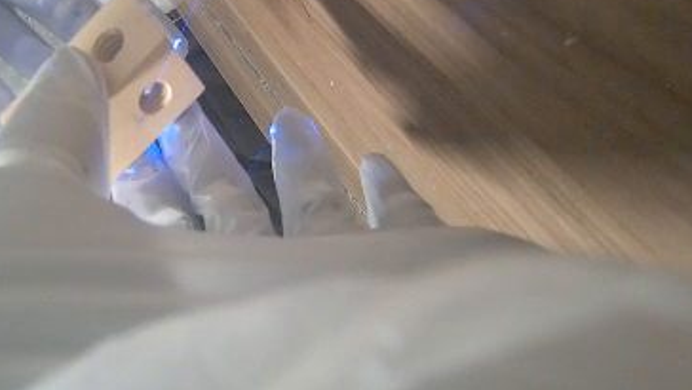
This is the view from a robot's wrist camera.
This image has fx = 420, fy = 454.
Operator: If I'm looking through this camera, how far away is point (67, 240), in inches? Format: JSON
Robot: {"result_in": 2.1}
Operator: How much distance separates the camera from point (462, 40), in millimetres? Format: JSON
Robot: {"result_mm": 142}
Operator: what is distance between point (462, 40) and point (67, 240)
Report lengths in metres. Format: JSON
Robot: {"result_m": 0.125}
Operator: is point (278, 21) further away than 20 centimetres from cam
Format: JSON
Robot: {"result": true}
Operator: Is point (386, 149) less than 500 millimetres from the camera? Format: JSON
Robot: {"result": true}
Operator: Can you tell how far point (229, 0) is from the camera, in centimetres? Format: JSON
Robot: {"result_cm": 37.0}
